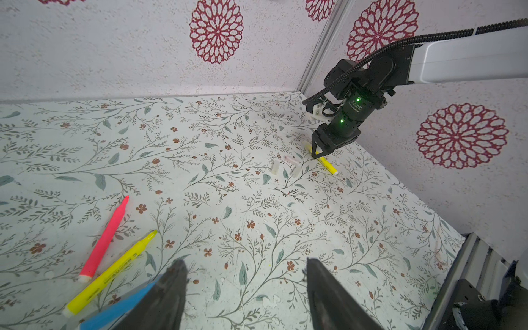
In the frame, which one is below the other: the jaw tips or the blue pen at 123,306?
The blue pen at 123,306.
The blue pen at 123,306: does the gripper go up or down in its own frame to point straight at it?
Down.
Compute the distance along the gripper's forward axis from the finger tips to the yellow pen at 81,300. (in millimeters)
Around 70 millimeters.
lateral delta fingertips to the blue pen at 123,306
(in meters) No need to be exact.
Left by 0.15 meters.
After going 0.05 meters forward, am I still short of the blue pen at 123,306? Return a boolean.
True
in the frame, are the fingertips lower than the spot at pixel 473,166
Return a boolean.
True.
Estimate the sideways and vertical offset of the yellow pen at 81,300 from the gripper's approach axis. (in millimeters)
Left by 199 millimeters; down by 151 millimeters.
